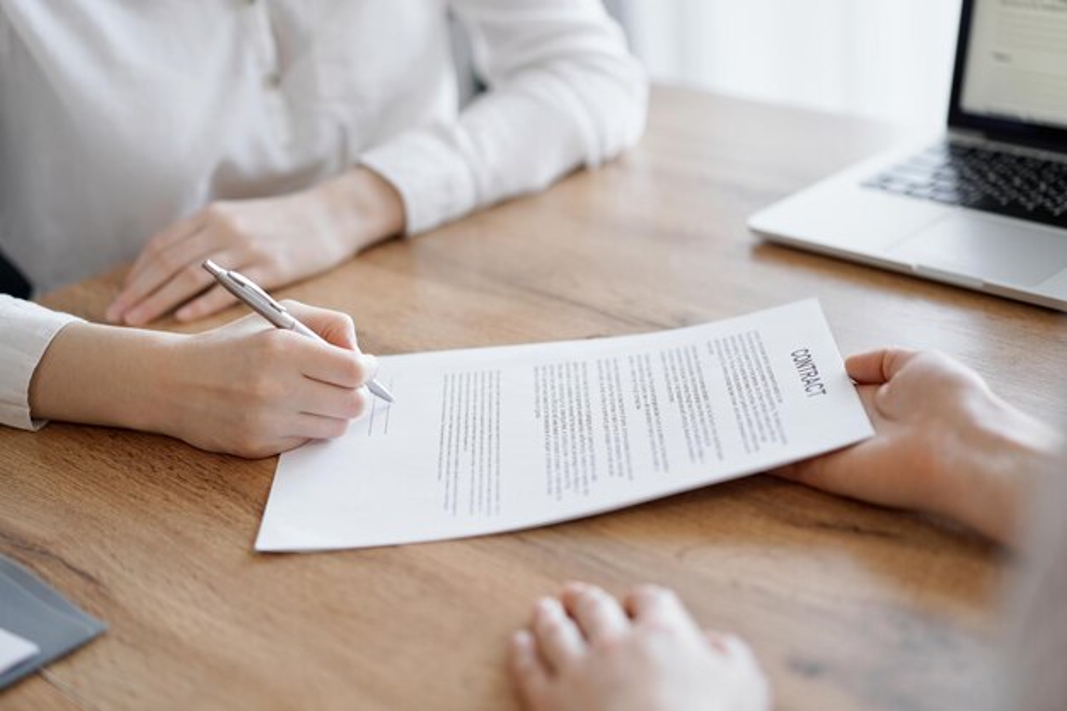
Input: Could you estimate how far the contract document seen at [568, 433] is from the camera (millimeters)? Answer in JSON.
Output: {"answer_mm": 877}
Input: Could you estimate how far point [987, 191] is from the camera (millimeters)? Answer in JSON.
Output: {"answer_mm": 1084}
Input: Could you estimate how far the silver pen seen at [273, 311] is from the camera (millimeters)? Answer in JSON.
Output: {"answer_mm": 909}
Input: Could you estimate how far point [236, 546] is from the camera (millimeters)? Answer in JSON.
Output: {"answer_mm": 833}
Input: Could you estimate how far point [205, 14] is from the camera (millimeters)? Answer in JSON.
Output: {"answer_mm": 1170}
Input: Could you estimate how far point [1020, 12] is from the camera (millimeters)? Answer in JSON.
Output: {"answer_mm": 1109}
